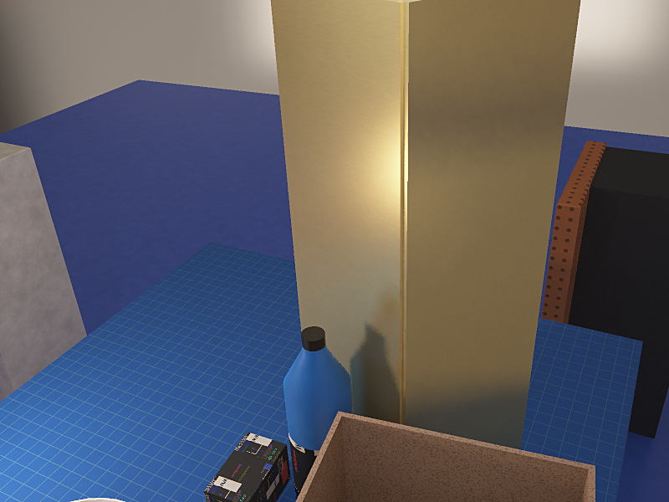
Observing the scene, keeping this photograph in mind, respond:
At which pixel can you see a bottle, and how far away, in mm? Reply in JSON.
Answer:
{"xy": [313, 400], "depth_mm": 806}

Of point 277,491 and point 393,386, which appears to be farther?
point 277,491

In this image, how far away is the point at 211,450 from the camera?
105.8cm

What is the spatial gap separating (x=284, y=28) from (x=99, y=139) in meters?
4.704

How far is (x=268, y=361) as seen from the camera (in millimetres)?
1246

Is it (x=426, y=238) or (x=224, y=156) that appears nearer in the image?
(x=426, y=238)

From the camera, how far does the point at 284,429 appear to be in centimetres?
109.0

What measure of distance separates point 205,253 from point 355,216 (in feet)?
3.065

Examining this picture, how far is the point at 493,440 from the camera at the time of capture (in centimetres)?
97.1

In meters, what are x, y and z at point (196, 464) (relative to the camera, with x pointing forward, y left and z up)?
(1.034, 0.220, -0.339)

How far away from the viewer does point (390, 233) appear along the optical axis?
70.1 centimetres

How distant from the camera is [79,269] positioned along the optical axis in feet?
11.014

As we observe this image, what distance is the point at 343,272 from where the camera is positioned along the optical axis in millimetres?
819

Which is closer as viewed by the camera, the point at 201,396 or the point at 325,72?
the point at 325,72

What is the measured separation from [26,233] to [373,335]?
4.769ft

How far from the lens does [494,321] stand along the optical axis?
845 millimetres

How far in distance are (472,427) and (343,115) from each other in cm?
48.7

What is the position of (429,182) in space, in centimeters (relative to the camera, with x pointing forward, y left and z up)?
(67.2, -9.8, 7.0)
